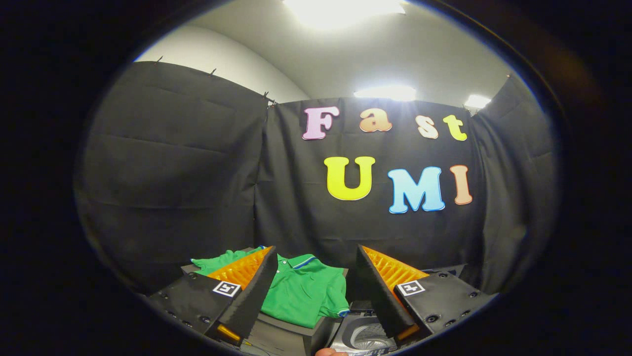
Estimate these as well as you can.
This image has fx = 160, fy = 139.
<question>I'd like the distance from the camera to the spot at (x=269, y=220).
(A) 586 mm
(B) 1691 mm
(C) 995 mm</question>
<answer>C</answer>
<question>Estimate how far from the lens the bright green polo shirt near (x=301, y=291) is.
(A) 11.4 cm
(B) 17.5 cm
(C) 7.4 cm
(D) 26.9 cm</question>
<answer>D</answer>
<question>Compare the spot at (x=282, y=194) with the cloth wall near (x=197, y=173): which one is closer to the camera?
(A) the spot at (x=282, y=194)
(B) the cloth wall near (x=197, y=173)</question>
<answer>B</answer>
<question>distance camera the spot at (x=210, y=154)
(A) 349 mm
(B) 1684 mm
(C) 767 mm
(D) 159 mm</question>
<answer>C</answer>
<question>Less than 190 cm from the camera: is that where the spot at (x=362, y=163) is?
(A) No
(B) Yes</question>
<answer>B</answer>
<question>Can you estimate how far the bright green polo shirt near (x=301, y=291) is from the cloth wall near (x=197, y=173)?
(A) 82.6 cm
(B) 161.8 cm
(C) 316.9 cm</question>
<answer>A</answer>
